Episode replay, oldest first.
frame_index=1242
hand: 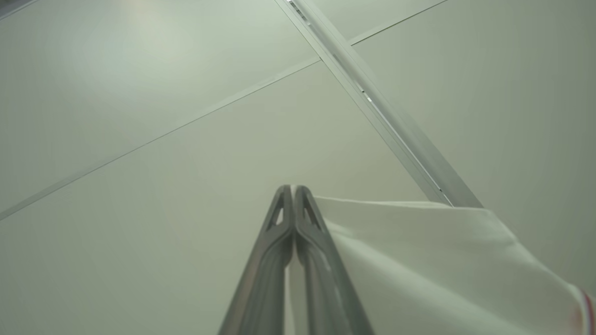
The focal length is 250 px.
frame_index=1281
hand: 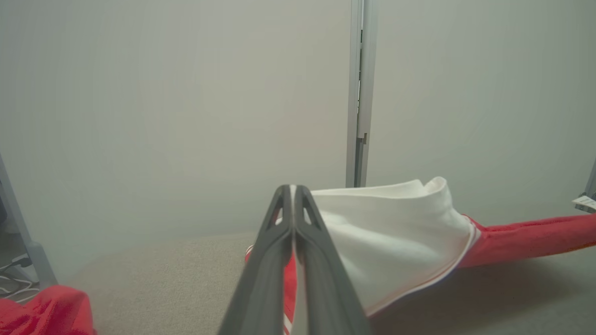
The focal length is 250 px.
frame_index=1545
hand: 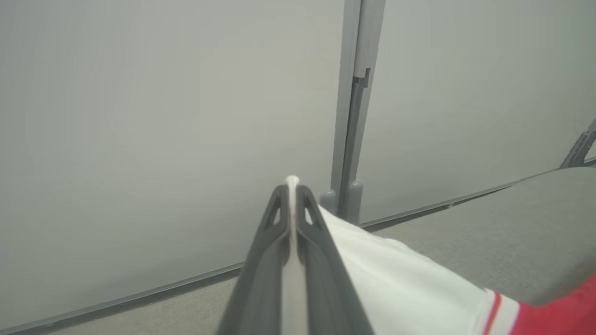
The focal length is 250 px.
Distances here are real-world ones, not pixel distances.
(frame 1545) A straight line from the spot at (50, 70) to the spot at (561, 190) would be 72.1cm long.
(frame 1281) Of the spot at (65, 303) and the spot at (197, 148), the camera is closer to the spot at (65, 303).
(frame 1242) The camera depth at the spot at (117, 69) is 59.6cm.
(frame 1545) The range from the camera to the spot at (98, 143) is 30.7cm.
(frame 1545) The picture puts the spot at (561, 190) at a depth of 37.3cm.
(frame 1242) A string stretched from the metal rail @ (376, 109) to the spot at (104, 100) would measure 61.8cm.
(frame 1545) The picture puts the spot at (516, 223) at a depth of 30.4cm.
